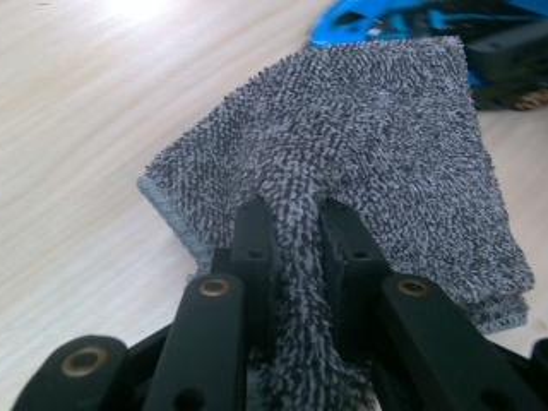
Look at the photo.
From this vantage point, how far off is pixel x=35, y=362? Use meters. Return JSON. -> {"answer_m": 0.160}
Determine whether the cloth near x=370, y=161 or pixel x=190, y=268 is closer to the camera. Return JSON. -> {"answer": "cloth near x=370, y=161"}
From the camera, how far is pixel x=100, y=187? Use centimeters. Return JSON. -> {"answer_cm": 18.8}
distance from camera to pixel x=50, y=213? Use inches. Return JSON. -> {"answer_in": 7.2}
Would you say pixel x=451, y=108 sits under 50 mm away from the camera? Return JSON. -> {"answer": false}
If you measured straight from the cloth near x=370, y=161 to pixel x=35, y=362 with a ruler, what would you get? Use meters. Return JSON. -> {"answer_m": 0.167}
